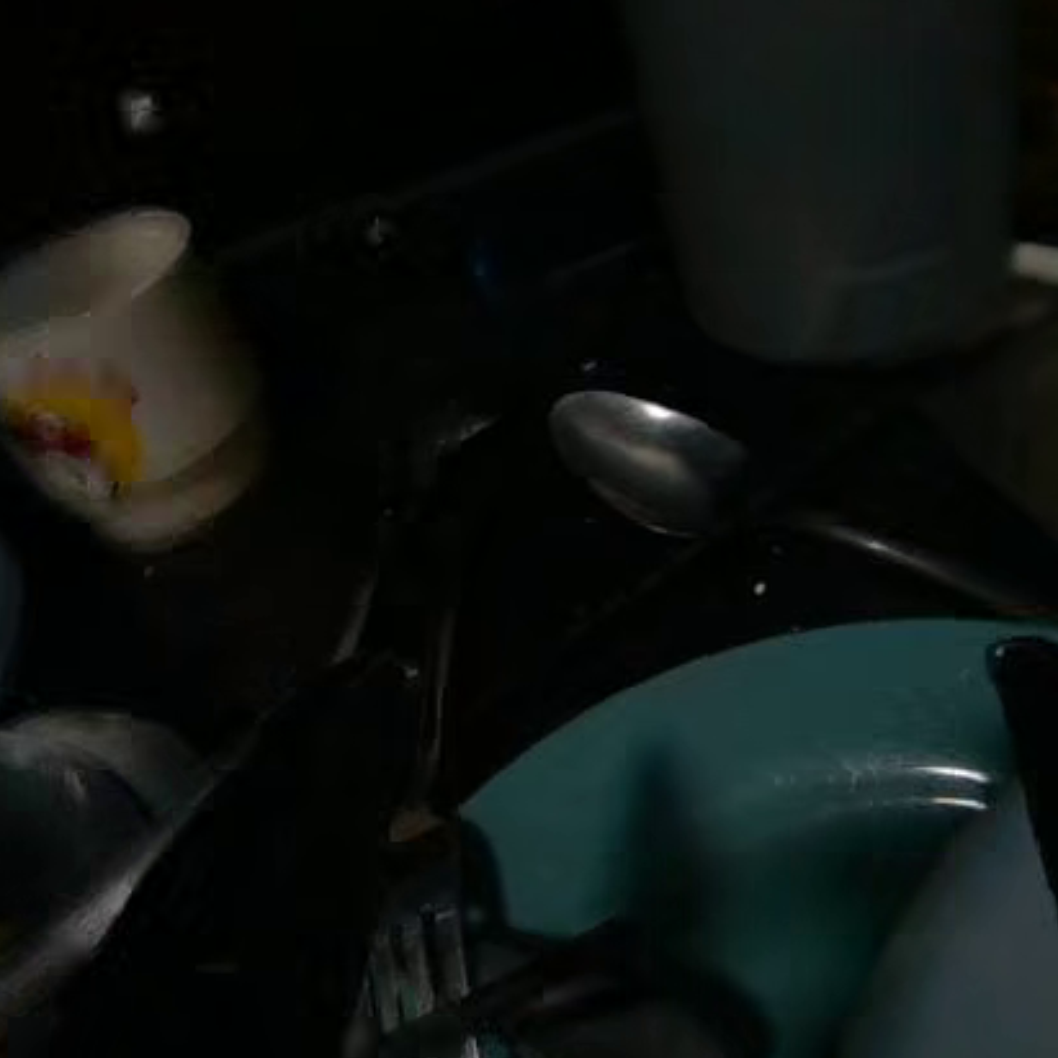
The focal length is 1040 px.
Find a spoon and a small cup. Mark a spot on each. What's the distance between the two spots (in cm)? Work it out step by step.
Spoon: pixel (652, 464), depth ≈ 29.5 cm
Small cup: pixel (99, 379), depth ≈ 30.4 cm
Offset across the image ≈ 16.4 cm
Depth offset = 30.4 - 29.5 = 0.9 cm
Total distance = sqrt(offset across the image^2 + depth offset^2) = sqrt(16.4^2 + 0.9^2) = 16.4 cm
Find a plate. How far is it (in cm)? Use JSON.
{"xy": [781, 794], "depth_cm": 21.6}
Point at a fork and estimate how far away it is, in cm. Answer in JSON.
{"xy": [423, 984], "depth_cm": 18.2}
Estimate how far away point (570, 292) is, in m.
0.41
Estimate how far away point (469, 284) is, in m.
0.42
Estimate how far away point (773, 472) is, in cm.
29.5
